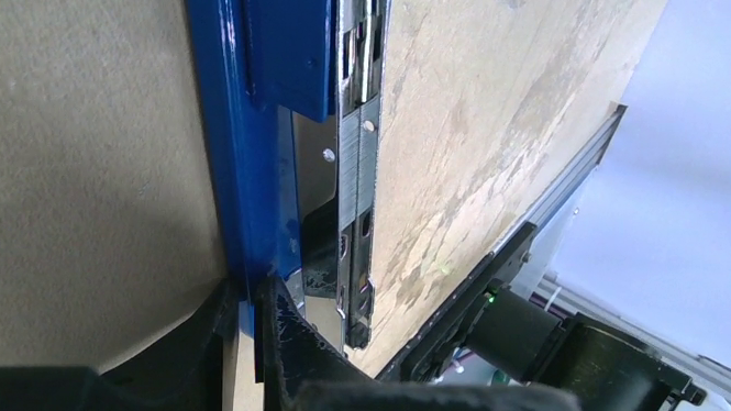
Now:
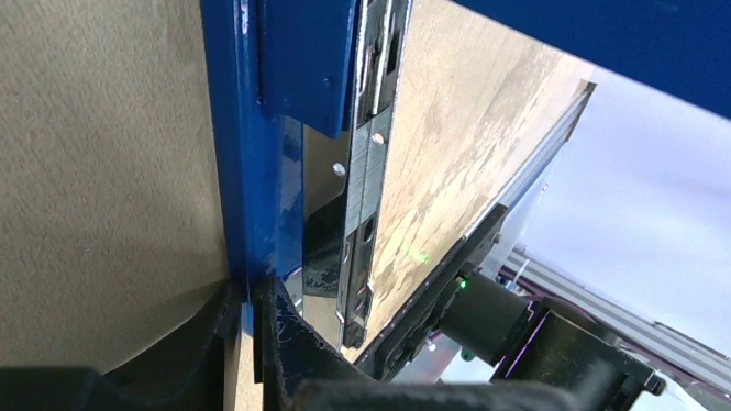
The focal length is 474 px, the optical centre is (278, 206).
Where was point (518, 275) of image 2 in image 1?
[549, 302]
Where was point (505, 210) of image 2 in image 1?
[534, 228]
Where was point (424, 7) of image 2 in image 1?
[450, 2]
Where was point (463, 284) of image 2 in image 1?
[491, 299]
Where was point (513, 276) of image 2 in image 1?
[545, 303]
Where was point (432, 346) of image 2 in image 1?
[461, 368]
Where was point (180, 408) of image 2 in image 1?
on the gripper
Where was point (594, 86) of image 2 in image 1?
[624, 108]
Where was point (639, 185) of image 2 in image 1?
[675, 209]
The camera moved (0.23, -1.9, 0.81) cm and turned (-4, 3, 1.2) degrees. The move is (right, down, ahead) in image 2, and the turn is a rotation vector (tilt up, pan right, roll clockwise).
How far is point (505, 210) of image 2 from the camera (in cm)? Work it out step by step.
Same point in image 1: (534, 228)
Lens distortion: small
With the camera's turn undone = (534, 228) rotated by (4, -3, -1.2) degrees = (503, 190)
Disparity in y = 190 - 210 = -20 px
Pixels from centre = 190 - 206 = -16 px
Depth = (focal length · move down - pixels from centre · move ahead) / disparity = (474 · (-1.9) - (-16) · 0.81) / (-20) = (-900.6 - (-12.96)) / (-20) = -887.64 / (-20) = 44.4 cm
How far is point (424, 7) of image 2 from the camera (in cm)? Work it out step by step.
Same point in image 1: (450, 2)
Lens distortion: small
With the camera's turn undone = (450, 2) rotated by (4, -3, -1.2) degrees = (423, -38)
Disparity in y = -38 - 7 = -45 px
Pixels from centre = -38 - 206 = -244 px
Depth = (focal length · move down - pixels from centre · move ahead) / disparity = (474 · (-1.9) - (-244) · 0.81) / (-45) = (-900.6 - (-197.64)) / (-45) = -702.96 / (-45) = 15.6 cm
